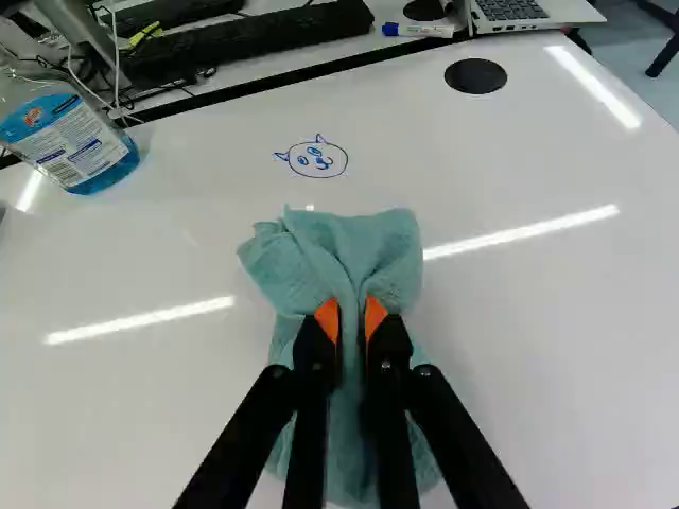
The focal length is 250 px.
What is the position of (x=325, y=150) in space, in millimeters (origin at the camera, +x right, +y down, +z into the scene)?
(-33, -155, 345)

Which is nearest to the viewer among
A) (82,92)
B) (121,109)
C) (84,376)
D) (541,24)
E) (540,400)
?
(540,400)

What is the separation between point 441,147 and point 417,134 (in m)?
0.040

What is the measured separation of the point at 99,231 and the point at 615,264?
0.593 meters

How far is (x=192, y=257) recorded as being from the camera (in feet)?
0.963

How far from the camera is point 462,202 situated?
288 millimetres

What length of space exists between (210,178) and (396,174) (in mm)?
249

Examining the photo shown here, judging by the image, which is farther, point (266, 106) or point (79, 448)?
point (266, 106)

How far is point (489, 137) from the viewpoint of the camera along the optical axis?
1.068 feet

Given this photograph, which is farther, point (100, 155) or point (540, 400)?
point (100, 155)

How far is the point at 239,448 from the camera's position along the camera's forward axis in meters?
0.091

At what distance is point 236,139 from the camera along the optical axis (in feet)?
1.225

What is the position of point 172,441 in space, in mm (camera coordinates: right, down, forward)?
(-153, 154, 215)

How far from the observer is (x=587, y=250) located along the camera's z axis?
0.250 metres

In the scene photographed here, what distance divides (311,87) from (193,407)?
0.460 m

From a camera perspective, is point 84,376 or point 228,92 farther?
point 228,92

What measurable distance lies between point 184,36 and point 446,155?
0.532 meters

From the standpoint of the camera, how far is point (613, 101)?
1.086 feet

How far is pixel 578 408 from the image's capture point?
0.642 ft

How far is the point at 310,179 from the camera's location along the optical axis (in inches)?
12.83

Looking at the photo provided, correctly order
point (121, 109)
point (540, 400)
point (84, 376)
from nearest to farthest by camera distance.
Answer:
1. point (540, 400)
2. point (84, 376)
3. point (121, 109)

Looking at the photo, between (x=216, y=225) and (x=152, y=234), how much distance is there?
0.279 feet

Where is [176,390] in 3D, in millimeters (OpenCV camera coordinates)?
(-160, 118, 232)
